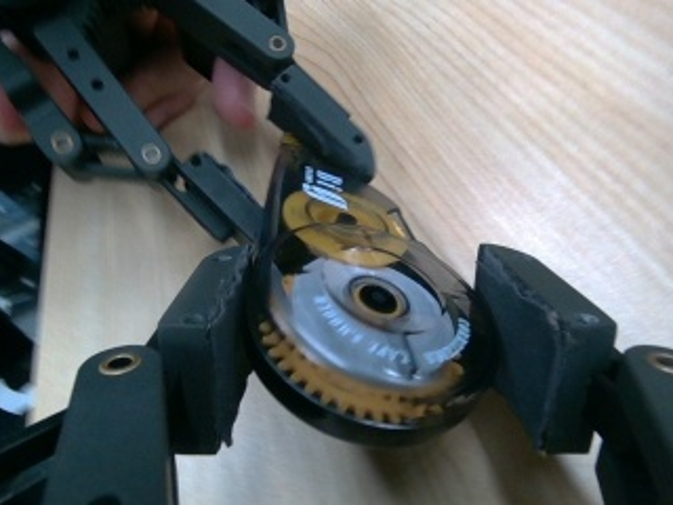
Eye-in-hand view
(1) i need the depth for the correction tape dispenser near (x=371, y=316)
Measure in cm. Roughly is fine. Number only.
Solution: 8
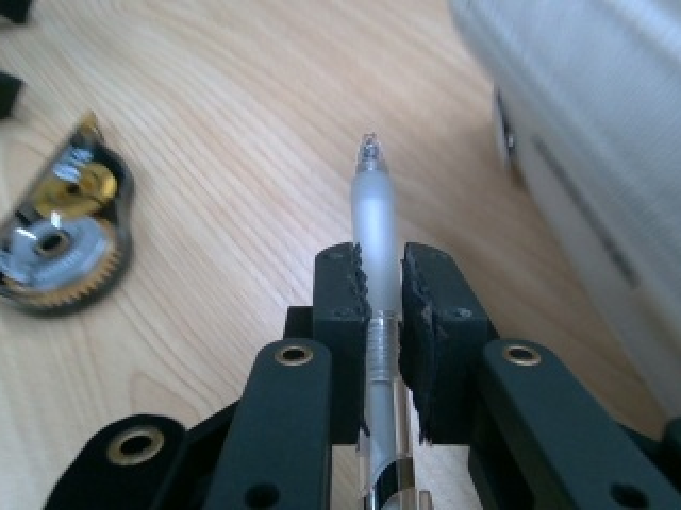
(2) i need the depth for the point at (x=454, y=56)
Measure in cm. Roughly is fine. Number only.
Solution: 25
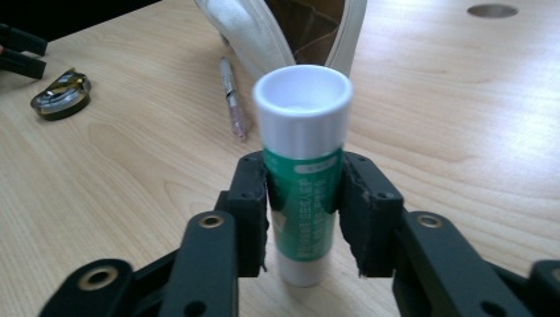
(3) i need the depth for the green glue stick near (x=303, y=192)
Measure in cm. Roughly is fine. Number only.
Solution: 8
